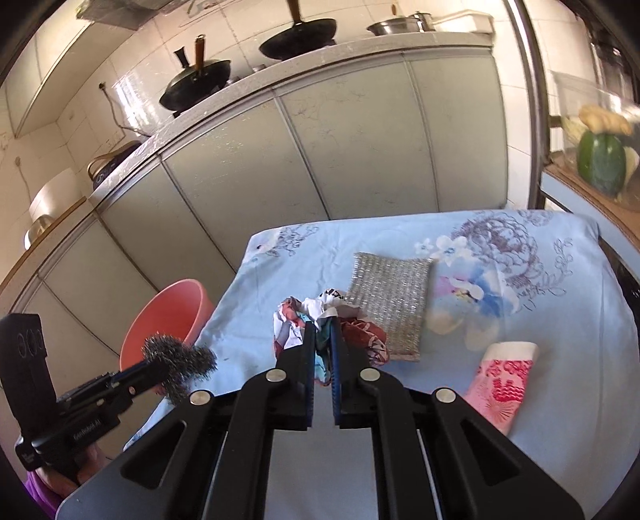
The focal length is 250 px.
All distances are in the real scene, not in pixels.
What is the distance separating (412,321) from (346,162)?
60.2 centimetres

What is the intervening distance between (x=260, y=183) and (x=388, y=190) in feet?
1.350

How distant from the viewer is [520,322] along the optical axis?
0.165 metres

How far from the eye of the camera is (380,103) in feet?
1.925

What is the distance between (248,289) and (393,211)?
2.094ft

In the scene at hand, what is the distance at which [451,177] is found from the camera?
755 mm

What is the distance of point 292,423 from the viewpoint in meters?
0.064

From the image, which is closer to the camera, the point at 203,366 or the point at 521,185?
the point at 203,366

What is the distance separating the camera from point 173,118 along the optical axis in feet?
3.127

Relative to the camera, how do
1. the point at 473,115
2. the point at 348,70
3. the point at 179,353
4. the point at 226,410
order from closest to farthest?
the point at 226,410, the point at 179,353, the point at 348,70, the point at 473,115

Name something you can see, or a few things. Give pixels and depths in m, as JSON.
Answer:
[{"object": "silver scouring cloth", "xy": [390, 300], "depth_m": 0.232}, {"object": "steel wool", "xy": [176, 360], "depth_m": 0.171}, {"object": "pink-and-white paper cup", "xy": [504, 384], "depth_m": 0.118}, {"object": "crumpled colourful wrapper", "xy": [292, 324], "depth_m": 0.136}, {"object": "blue floral tablecloth", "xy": [520, 304], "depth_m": 0.176}]

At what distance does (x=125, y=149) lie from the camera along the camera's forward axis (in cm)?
70.3

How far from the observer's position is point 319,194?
0.750 meters

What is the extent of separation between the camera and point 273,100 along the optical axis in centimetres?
55.3

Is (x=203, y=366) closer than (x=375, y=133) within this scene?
Yes

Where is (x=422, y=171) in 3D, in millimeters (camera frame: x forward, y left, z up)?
(735, -339, 307)

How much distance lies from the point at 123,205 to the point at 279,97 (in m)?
0.642

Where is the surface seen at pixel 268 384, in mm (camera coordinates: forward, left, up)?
(71, 17, -39)
